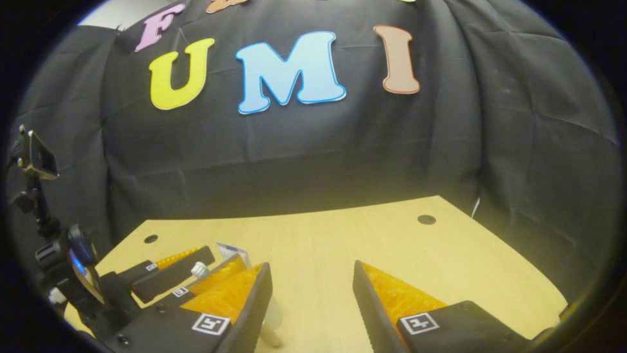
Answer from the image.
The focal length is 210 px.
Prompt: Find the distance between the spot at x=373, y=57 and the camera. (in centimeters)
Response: 57.2 cm

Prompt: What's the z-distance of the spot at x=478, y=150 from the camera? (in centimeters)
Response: 60.9 cm

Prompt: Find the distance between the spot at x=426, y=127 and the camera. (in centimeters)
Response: 61.8 cm

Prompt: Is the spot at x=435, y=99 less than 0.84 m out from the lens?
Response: Yes

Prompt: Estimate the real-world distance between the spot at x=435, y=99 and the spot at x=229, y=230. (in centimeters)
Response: 82.0 cm

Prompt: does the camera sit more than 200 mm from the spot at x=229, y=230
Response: Yes

